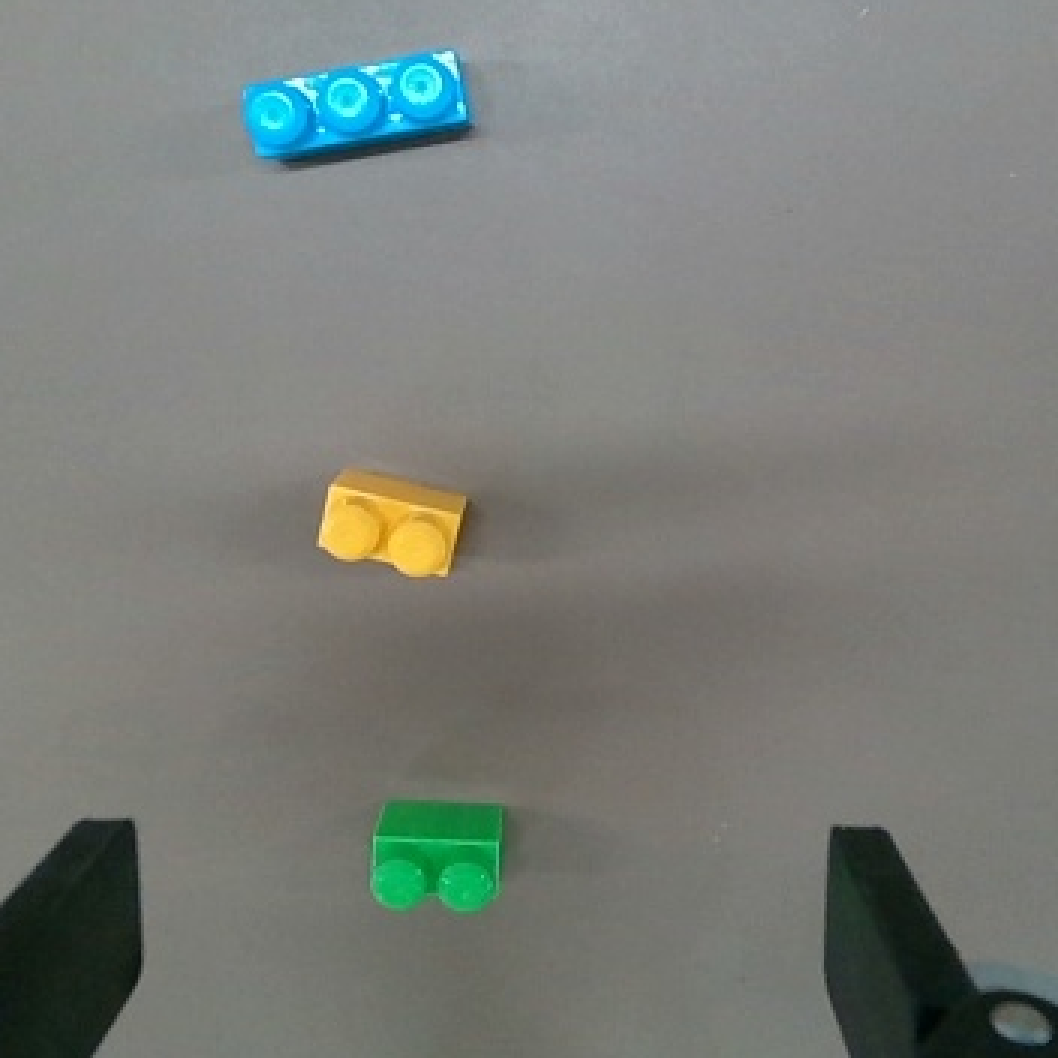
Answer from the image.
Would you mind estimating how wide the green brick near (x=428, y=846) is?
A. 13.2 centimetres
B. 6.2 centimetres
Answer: B
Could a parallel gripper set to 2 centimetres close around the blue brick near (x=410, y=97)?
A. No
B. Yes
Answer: A
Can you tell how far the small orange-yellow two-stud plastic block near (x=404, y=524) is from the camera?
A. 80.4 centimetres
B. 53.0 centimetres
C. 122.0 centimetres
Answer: B
